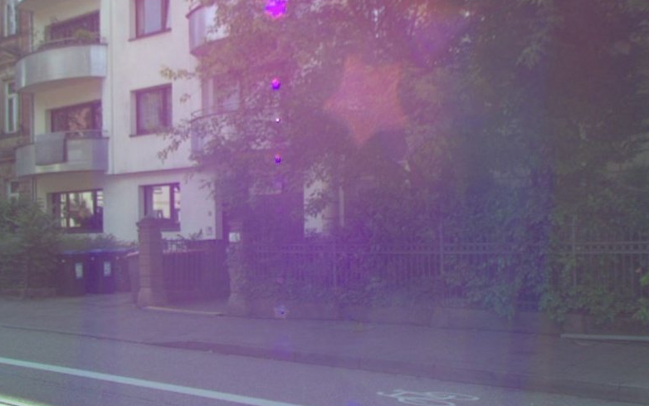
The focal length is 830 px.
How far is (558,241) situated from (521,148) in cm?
127

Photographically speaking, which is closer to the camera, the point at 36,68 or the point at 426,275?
the point at 426,275

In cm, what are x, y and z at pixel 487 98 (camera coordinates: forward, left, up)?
(1167, -224, 140)

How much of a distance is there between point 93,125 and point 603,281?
20074mm

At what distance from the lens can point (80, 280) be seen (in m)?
19.5

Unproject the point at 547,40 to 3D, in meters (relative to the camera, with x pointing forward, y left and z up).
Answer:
(10.46, -2.72, 1.94)

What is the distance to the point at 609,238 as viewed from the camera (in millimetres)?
10896

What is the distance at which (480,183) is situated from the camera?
41.3ft

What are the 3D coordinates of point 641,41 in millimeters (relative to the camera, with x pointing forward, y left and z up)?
(10648, -3923, 1938)

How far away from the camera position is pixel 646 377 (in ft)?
27.2

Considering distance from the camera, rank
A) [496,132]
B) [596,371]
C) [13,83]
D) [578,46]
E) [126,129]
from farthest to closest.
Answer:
[13,83] > [126,129] > [496,132] > [578,46] > [596,371]

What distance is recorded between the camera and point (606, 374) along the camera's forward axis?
855 centimetres

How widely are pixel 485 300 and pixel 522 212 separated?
1.30 m

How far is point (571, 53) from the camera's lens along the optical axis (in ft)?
34.2

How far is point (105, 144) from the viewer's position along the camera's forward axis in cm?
2573

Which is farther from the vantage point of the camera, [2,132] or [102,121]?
[2,132]

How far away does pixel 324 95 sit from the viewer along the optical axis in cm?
1191

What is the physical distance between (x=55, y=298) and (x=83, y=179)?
8.22 m

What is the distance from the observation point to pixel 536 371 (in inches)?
342

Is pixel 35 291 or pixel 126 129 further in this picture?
pixel 126 129

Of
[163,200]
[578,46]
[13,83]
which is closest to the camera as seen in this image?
[578,46]

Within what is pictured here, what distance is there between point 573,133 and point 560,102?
59 cm

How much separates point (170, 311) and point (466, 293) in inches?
240
